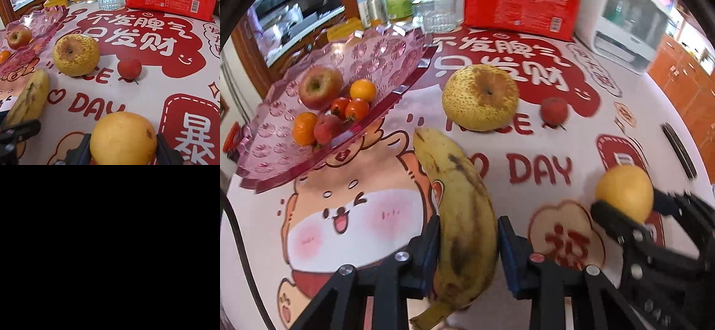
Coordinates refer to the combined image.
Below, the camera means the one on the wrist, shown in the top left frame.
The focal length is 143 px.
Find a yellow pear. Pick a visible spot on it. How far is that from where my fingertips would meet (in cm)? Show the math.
Where the fingertips would meet: at (125, 139), depth ≈ 12.9 cm
Yellow pear: at (123, 144), depth ≈ 8.6 cm
Forward = object depth - fingertip depth = 8.6 - 12.9 = -4.3 cm
Right of the fingertips ≈ -0.1 cm
Down from the fingertips ≈ -0.8 cm
Total distance = sqrt(forward^2 + right^2 + down^2) = sqrt((-4.3)^2 + (-0.1)^2 + (-0.8)^2) = 4.4 cm
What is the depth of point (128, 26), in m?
0.309
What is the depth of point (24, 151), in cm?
14.1
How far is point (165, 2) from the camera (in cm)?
33.6
